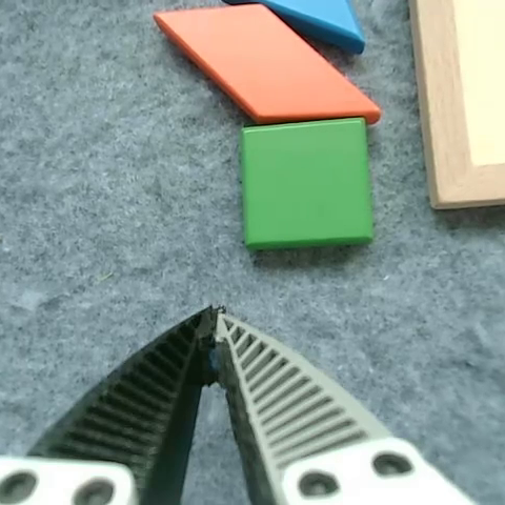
The Euclidean distance from the light blue triangle near (329, 21) to the green square near (306, 179) measures 46 mm.
The depth of the green square is 130 mm.
The breadth of the green square is about 34 mm.
